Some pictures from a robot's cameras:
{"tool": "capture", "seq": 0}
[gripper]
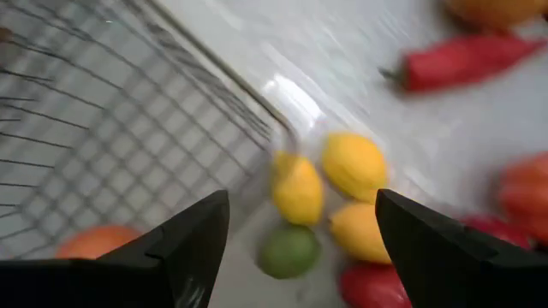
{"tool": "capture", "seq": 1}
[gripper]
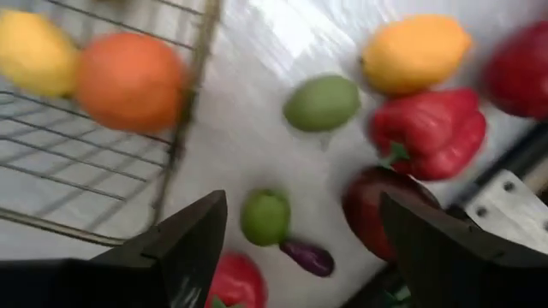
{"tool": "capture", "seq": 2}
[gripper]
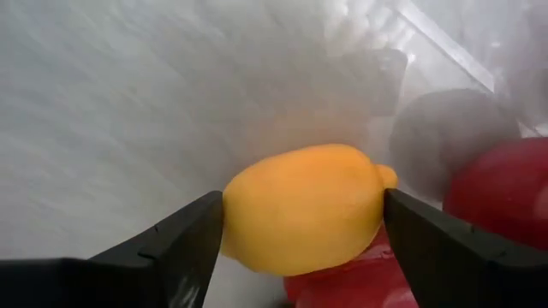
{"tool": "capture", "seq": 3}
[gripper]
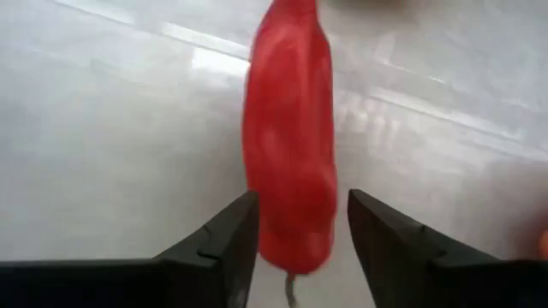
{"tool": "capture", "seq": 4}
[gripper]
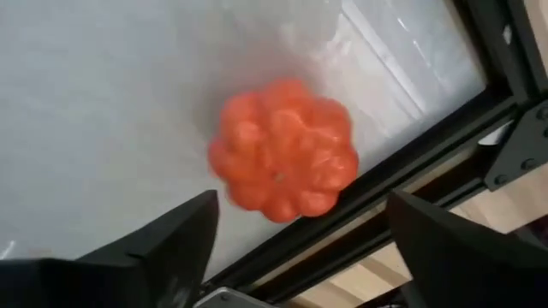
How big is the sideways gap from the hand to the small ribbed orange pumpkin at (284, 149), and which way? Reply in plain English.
To line the gripper up with the small ribbed orange pumpkin at (284, 149), it needs to move 0.7 centimeters to the left.
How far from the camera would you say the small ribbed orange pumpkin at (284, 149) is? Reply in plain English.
The distance between the lens and the small ribbed orange pumpkin at (284, 149) is 13.3 centimeters.
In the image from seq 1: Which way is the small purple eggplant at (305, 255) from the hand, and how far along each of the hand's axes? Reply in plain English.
Along the gripper's own axes, the small purple eggplant at (305, 255) is offset from the fingertips by 1.4 centimeters to the right, 11.4 centimeters down and 10.6 centimeters forward.
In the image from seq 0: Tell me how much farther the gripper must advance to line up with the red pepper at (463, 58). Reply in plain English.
Depth-wise, along the approach, the red pepper at (463, 58) lies in front of the fingers by 16.8 centimeters.
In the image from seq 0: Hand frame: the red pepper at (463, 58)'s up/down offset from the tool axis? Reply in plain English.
In the gripper's frame, the red pepper at (463, 58) sits relative to its pointing line, up or down, at 5.1 centimeters up.
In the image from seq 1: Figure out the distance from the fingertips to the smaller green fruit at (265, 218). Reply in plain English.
The gap from the gripper tips to the smaller green fruit at (265, 218) is around 11.8 centimeters.
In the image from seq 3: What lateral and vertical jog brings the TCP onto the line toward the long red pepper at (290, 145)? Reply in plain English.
Centering the claw on the long red pepper at (290, 145) means moving it 0.5 centimeters to the left and 1.9 centimeters up.
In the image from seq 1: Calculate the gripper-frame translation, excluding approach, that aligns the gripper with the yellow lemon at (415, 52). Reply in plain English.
The alignment correction needed for the yellow lemon at (415, 52) in the end effector's frame is 8.4 centimeters to the right and 5.6 centimeters up.
